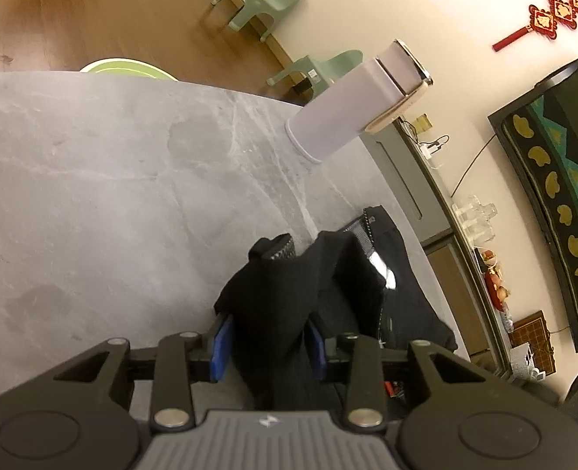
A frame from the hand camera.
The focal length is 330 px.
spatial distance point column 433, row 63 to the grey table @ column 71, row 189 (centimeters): 183.3
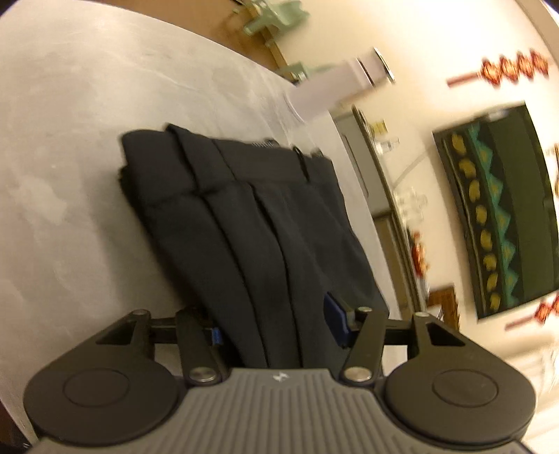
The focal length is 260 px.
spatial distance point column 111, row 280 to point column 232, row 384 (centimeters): 8.5
